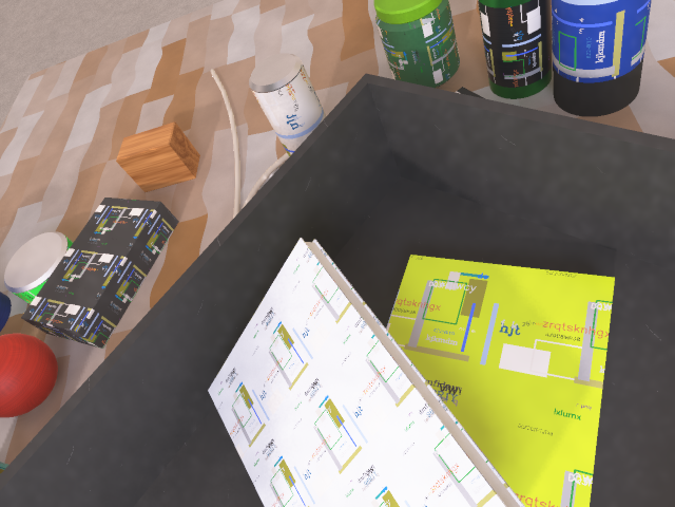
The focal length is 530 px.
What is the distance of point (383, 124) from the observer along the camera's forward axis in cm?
47.9

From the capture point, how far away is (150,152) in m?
0.62

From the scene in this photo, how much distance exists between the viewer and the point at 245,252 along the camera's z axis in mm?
412

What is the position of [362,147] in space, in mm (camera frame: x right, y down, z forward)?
(22, -95, 471)

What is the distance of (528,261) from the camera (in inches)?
16.96

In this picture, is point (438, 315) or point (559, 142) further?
point (438, 315)

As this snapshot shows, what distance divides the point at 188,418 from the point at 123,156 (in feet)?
1.11

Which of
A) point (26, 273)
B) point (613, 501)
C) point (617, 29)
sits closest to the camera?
point (613, 501)

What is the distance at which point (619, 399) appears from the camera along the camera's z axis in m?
0.35

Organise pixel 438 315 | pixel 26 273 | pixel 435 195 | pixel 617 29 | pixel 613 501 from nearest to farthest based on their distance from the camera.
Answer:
pixel 613 501 → pixel 438 315 → pixel 617 29 → pixel 435 195 → pixel 26 273

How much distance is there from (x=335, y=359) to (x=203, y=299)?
0.439 ft

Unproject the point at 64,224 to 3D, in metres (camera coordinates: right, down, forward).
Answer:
(-0.357, -0.038, 0.690)

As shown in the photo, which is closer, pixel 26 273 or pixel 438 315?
pixel 438 315

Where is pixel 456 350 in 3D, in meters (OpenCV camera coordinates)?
(0.085, 0.069, 0.377)

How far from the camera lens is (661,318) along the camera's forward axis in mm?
371

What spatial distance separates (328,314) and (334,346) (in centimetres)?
2.0

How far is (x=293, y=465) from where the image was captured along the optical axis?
334mm

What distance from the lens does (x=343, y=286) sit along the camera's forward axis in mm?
322

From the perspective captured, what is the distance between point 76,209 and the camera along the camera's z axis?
27.60 inches

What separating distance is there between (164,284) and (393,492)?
368 mm

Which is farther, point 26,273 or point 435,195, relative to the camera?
point 26,273

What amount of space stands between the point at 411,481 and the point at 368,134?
30.0cm

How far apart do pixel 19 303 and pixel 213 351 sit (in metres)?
0.34
